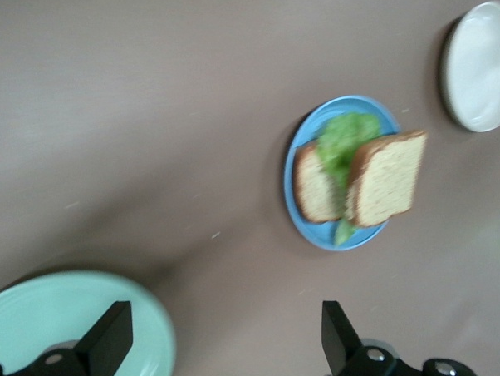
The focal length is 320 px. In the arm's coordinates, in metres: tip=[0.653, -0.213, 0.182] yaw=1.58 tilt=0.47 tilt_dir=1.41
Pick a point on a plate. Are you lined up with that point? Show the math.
Plate: pixel (318, 234)
Going straight down, the gripper lands at: (155, 221)
Error right in the picture ≈ 0.207 m
Error up in the picture ≈ -0.048 m
Picture right, in the arm's axes = (cos(yaw), sin(yaw)) = (cos(1.58), sin(1.58)) = (-0.009, 1.000)
Picture up, in the arm's axes = (-sin(yaw), cos(yaw)) = (-1.000, -0.009)
Move = error right · picture right + error up · picture up = 0.207 · (-0.009, 1.000) + (-0.048) · (-1.000, -0.009) = (0.046, 0.207) m
Goal = tip + move = (0.653, -0.213) + (0.046, 0.207) = (0.699, -0.006) m
Length of the move = √(0.046² + 0.207²) = 0.212 m
Lined up (within 0.02 m)? 0.212 ≥ 0.02, so no
